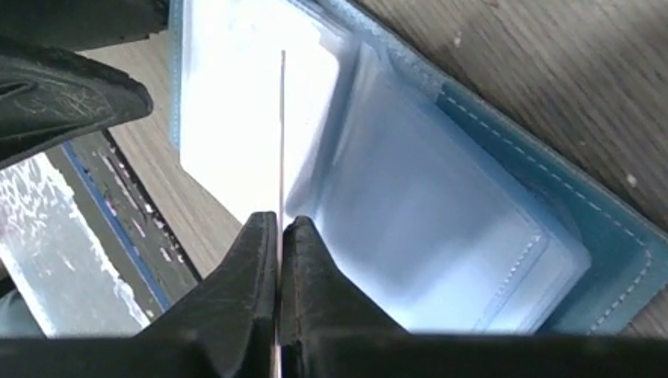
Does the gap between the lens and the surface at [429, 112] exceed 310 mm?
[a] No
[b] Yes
[a]
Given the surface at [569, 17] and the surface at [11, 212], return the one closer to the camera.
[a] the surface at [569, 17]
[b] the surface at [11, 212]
[a]
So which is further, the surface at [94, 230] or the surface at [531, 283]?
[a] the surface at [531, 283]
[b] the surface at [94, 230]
[b]
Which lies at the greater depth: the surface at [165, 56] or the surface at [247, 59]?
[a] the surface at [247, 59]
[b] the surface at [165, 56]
[b]
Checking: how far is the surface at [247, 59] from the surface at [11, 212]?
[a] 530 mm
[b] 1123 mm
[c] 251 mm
[a]
